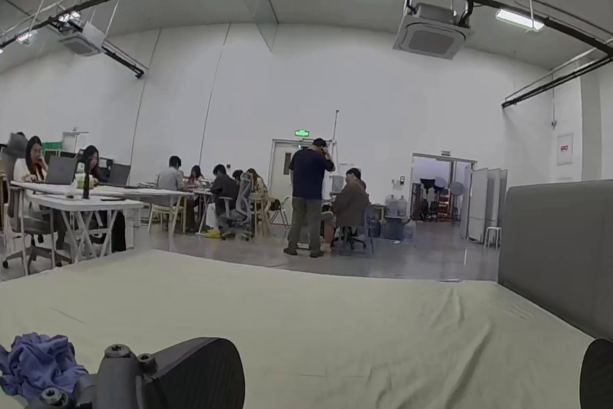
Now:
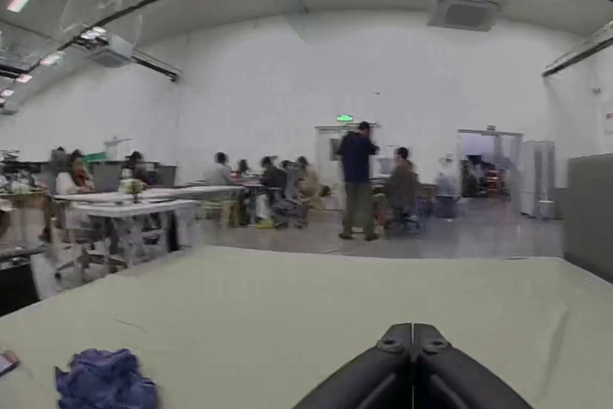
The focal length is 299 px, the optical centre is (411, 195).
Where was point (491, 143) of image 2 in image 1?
[445, 169]
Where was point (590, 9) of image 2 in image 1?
[553, 45]
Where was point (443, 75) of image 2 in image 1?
[403, 99]
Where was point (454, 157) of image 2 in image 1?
[406, 180]
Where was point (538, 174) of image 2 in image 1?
[489, 201]
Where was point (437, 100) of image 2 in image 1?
[395, 123]
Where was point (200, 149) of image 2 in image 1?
[156, 151]
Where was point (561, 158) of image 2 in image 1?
[510, 186]
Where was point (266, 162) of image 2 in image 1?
[219, 170]
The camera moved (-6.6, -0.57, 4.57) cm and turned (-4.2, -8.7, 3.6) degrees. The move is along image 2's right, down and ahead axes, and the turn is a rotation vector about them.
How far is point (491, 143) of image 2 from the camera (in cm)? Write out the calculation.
Same point in image 1: (445, 169)
Lens distortion: small
With the camera's turn undone = (445, 169) rotated by (4.2, 8.7, -3.6) degrees = (490, 142)
Disparity in x = 490 − 491 = -1 px, too small to triangulate
Estimated depth ≈ 764.2 cm
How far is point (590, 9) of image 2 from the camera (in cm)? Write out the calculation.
Same point in image 1: (553, 45)
Lens distortion: too large to triangulate
Estimated depth ≈ 576.2 cm
